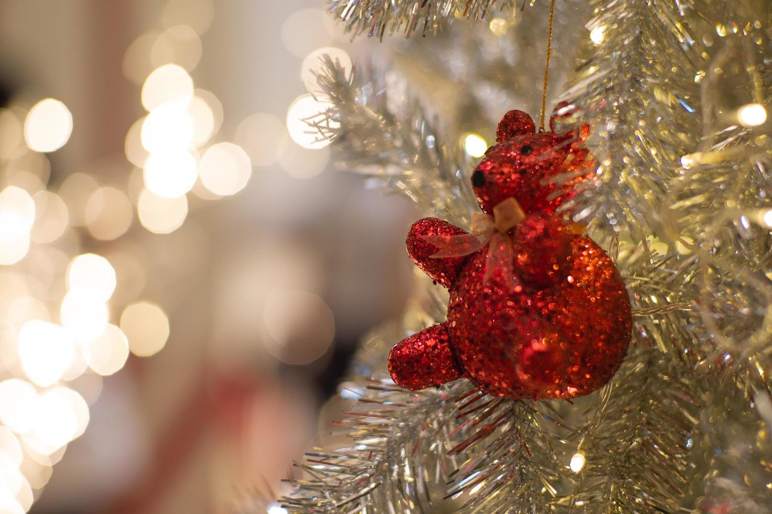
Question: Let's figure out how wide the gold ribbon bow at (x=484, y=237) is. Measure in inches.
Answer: 1.2

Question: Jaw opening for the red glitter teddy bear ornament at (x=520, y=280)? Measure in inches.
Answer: 3.2

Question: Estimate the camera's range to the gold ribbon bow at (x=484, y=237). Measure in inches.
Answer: 8.2

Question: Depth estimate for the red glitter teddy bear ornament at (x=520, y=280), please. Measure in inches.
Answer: 8.0

